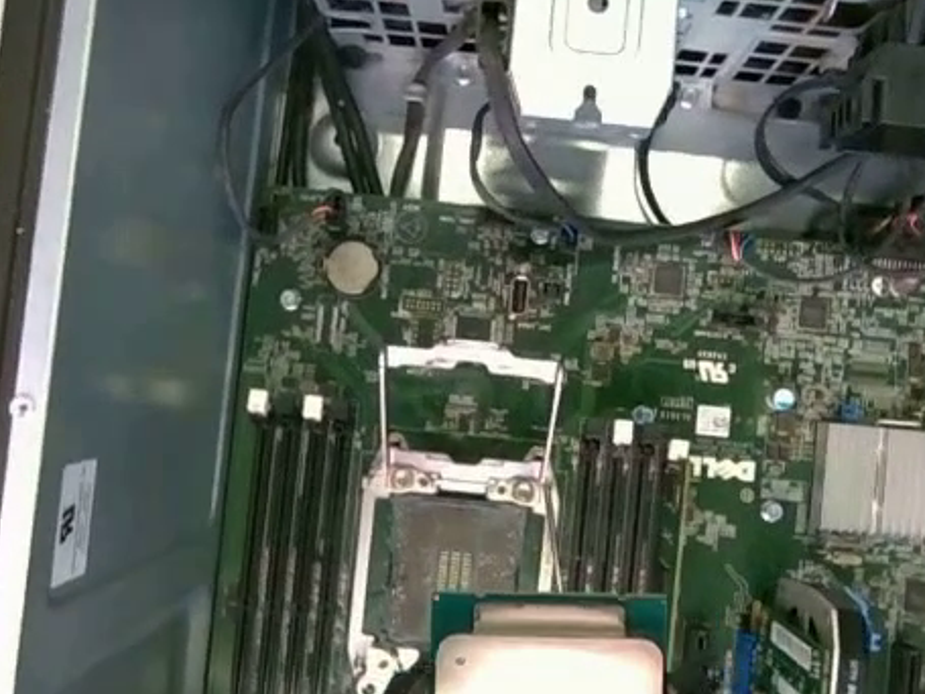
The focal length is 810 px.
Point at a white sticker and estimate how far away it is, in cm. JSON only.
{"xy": [82, 473], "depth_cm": 20.4}
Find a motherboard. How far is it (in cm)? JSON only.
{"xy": [745, 428], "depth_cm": 31.5}
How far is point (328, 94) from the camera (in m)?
0.33
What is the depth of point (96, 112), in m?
0.19
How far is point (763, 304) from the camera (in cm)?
31.7
